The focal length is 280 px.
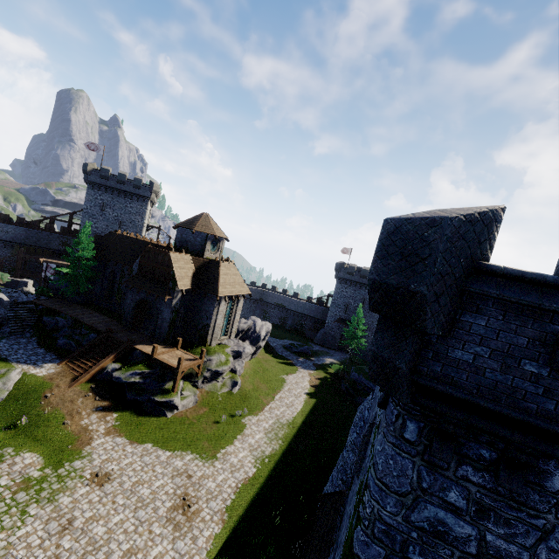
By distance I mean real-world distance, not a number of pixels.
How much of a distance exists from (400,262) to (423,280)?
1.91 feet

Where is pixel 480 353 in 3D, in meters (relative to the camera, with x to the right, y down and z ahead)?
(3.17, 1.16, 4.40)

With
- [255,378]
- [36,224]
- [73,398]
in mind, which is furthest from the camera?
[36,224]

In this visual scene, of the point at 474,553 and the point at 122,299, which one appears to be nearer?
the point at 474,553

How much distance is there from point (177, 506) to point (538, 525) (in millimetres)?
17865

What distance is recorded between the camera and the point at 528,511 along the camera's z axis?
179 inches

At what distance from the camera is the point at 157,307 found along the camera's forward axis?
2816 cm

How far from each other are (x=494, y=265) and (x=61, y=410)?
87.4 ft

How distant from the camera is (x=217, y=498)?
17219 mm

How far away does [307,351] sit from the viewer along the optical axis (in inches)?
1865

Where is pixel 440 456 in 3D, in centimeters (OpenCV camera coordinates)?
(280, 307, 485)

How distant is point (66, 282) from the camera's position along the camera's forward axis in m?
31.9

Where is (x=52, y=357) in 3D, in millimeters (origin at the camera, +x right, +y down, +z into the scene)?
(-19805, 6830, 24422)

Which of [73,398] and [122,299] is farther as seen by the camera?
[122,299]

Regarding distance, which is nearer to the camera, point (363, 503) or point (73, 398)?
point (363, 503)

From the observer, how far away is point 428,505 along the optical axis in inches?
200

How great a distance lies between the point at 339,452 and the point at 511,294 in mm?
25225

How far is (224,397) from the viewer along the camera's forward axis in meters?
27.7

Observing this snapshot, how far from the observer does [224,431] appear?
23.5m

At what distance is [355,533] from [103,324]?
3056 centimetres

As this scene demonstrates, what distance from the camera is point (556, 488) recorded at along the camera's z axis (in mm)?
4414

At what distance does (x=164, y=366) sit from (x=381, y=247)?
25.2 metres

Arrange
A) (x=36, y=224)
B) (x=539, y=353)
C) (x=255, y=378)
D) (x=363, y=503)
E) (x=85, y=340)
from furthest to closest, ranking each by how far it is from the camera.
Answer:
(x=36, y=224), (x=255, y=378), (x=85, y=340), (x=363, y=503), (x=539, y=353)
